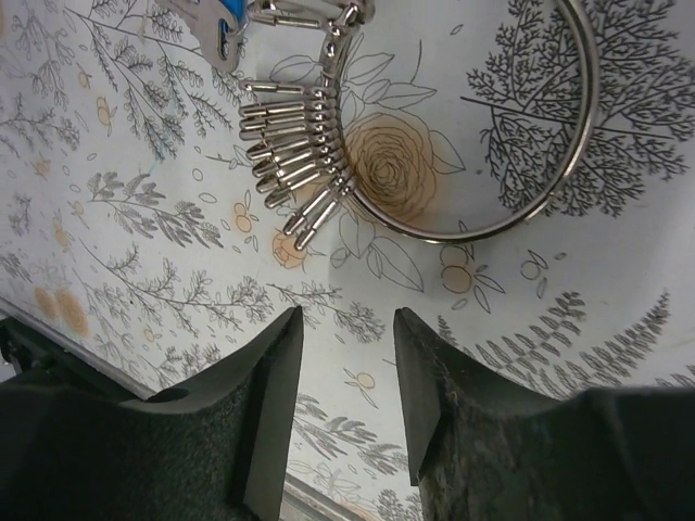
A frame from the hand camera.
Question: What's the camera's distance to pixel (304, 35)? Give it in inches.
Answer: around 5.6 in

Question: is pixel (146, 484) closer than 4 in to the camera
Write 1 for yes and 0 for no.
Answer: 1

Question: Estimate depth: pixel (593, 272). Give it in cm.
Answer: around 12.3 cm

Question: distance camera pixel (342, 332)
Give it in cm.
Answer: around 18.2 cm

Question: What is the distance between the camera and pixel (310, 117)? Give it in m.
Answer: around 0.149 m

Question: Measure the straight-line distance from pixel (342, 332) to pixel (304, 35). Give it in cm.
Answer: around 11.4 cm

